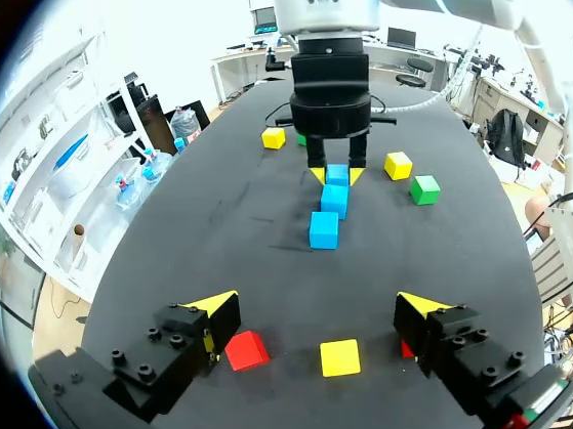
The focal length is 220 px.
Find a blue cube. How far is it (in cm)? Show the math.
Location: (323, 231)
Opposite edges: (323, 212), (323, 248)
Size in pixels = 248 − 212 = 36 px
True size ≈ 4.0 cm
Distance from the camera = focal length × true size ÷ size in pixels = 220 × 4.0 ÷ 36 = 24.4 cm
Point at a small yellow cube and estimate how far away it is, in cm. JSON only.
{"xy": [273, 137], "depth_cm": 35.9}
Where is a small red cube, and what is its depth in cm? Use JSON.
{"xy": [246, 350], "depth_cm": 15.1}
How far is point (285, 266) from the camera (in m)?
0.23
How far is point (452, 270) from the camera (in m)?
0.22
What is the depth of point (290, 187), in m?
0.31
